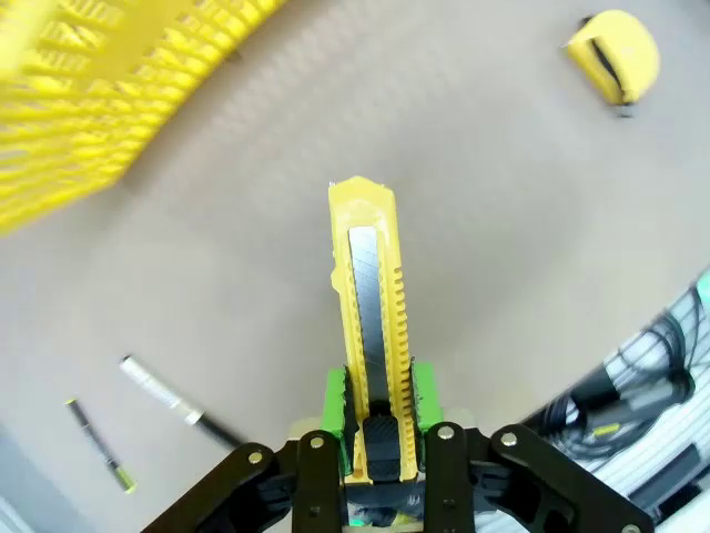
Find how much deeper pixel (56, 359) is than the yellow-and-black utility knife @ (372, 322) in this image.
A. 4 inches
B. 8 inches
B.
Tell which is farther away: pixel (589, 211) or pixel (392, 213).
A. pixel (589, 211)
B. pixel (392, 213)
A.
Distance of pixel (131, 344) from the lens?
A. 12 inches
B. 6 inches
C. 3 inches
A.
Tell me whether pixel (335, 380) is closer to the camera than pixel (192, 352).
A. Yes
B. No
A.
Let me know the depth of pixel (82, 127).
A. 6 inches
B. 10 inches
A.
